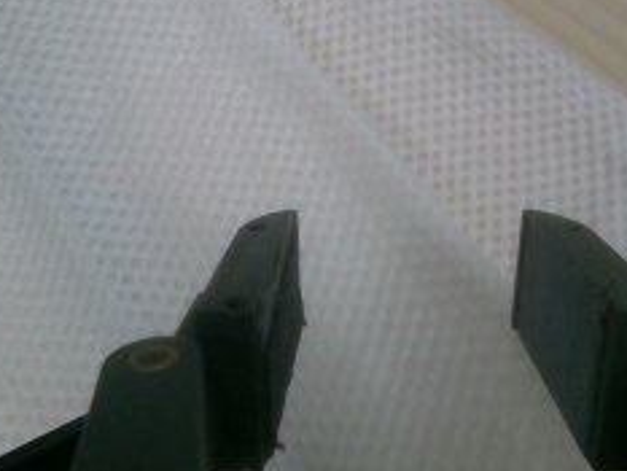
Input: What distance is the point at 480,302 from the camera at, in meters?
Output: 0.140
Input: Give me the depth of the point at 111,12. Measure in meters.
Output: 0.172
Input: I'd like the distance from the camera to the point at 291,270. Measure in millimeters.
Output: 96
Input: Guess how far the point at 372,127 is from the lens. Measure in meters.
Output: 0.156
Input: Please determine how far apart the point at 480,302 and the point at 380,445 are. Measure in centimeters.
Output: 4.2
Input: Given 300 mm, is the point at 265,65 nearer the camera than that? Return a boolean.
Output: true
